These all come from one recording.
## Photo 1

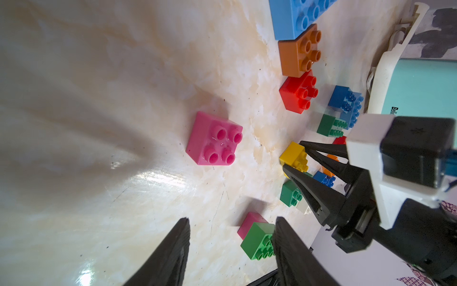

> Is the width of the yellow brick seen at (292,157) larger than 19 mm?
Yes
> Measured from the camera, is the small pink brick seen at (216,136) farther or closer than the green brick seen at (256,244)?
Closer
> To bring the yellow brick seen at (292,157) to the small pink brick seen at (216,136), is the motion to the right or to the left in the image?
Left
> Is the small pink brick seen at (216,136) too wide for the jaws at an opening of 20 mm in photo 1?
Yes
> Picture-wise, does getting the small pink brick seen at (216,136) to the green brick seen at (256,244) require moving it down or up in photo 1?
Down
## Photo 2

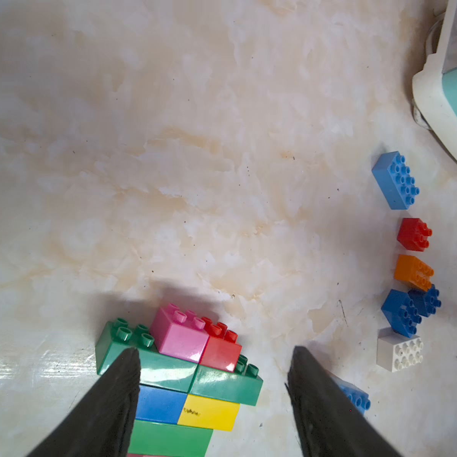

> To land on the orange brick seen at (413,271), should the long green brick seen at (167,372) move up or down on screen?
Up
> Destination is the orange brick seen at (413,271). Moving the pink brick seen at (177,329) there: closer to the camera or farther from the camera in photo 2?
Farther
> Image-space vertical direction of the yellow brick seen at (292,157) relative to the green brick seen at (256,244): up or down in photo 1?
Up
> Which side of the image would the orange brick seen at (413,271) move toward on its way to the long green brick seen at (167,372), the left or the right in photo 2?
Left
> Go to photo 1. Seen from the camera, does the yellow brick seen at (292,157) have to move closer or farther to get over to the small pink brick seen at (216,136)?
Closer
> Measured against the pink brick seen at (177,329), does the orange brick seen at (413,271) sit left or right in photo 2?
Right
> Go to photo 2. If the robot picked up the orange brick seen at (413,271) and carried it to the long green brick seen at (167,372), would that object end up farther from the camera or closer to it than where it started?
Closer
